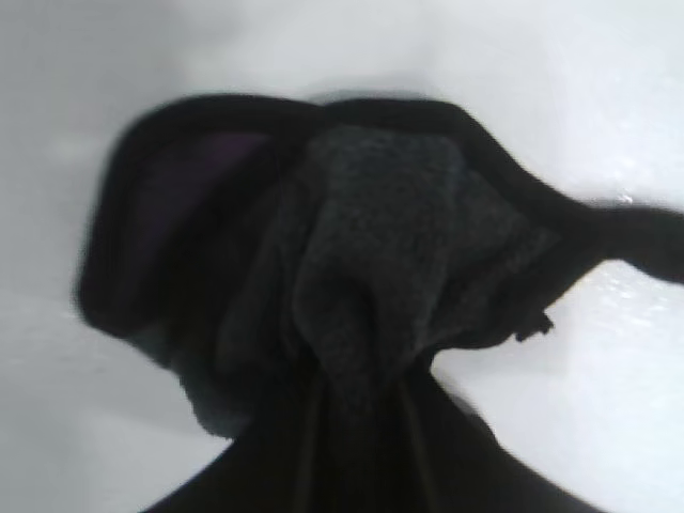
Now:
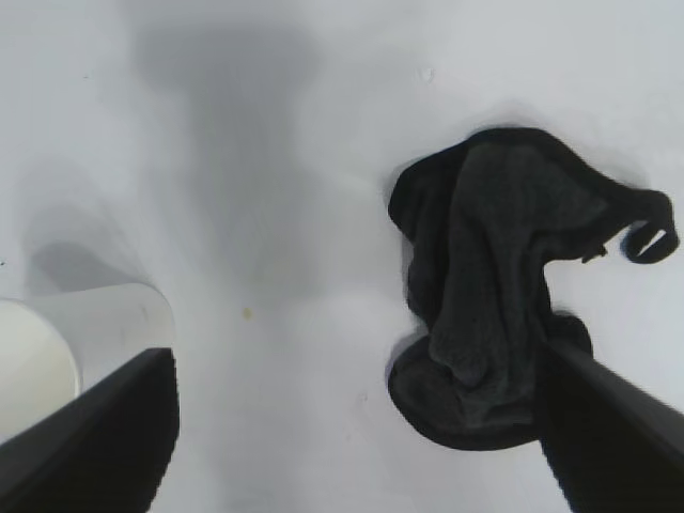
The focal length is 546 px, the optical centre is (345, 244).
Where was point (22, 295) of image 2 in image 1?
out of view
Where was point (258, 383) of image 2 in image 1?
out of view
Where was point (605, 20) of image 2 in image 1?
out of view
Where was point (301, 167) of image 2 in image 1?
out of view
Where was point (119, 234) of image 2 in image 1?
out of view
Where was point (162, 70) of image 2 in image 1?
out of view
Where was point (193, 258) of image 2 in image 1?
out of view
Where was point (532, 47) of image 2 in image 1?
out of view
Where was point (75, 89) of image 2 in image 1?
out of view
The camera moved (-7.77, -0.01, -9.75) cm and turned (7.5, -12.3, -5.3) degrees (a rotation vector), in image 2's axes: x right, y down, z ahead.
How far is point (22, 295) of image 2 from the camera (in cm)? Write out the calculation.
In image 1: out of view, so can't triangulate
Estimated depth ≈ 34.5 cm
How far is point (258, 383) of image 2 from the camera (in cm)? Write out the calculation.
In image 1: out of view, so can't triangulate
Estimated depth ≈ 29.6 cm
